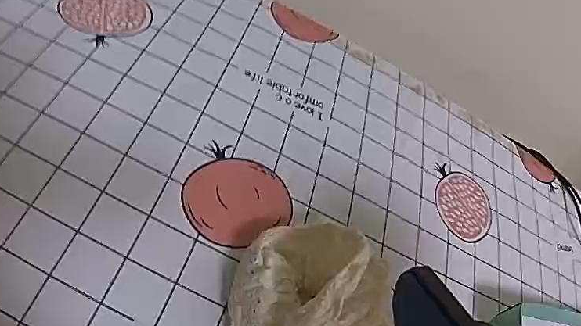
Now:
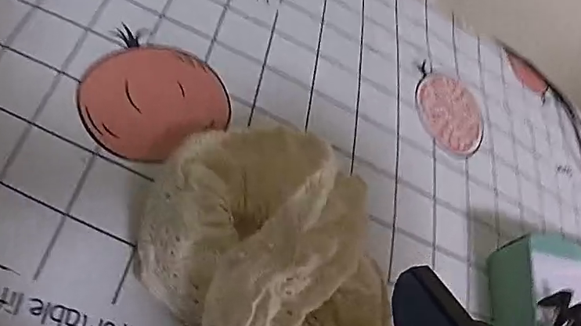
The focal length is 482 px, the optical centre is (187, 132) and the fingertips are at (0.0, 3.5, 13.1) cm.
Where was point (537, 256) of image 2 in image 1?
[533, 321]
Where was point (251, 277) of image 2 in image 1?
out of view
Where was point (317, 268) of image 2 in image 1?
[353, 322]
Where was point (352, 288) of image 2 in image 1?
out of view
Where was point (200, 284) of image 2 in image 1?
out of view
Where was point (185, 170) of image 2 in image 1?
[263, 253]
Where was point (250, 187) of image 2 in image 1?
[307, 269]
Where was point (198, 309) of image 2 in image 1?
out of view
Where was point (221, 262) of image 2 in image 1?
[289, 317]
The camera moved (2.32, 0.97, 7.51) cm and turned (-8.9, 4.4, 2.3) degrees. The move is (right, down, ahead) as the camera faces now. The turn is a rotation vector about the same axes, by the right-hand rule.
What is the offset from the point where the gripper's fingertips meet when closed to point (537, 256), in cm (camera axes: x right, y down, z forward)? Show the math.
Match in image 1: (533, 321)
Lens distortion: too large to triangulate
Estimated depth ≈ 22.9 cm
Right of the camera ≈ 21.3 cm
Down from the camera ≈ 7.5 cm
From the fingertips = (right, down, depth) - fingertips = (21.3, 7.5, 22.9) - (0.0, 3.5, 13.1) = (21.3, 4.0, 9.8) cm
Between the fingers? no
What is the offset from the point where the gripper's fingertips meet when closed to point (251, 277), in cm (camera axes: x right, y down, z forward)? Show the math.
Match in image 1: out of view, so can't triangulate
Estimated depth ≈ 14.2 cm
Right of the camera ≈ 2.0 cm
Down from the camera ≈ 4.5 cm
From the fingertips = (right, down, depth) - fingertips = (2.0, 4.5, 14.2) - (0.0, 3.5, 13.1) = (2.0, 1.0, 1.1) cm
Between the fingers? maybe
